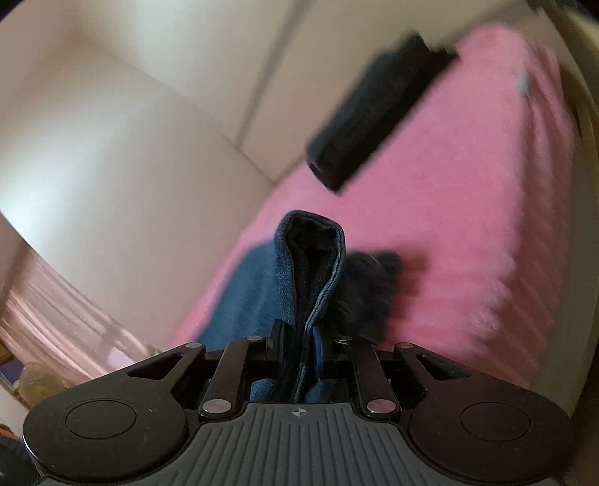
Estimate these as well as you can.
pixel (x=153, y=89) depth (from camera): 1.273 metres
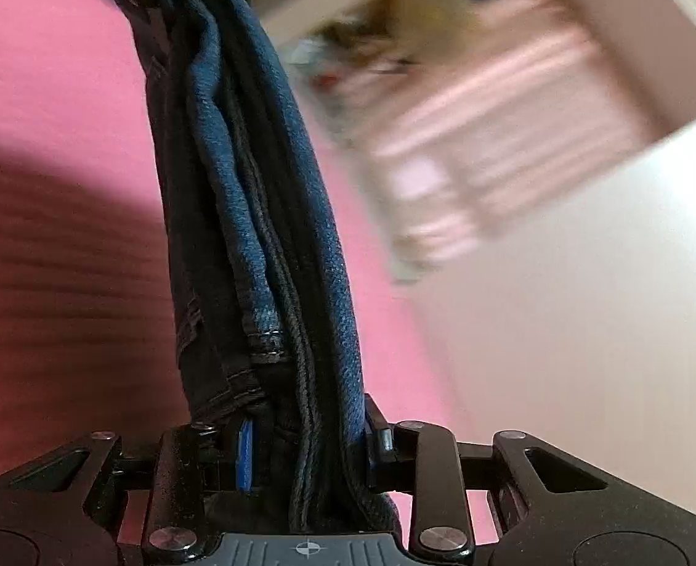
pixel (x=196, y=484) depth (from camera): 0.071 metres
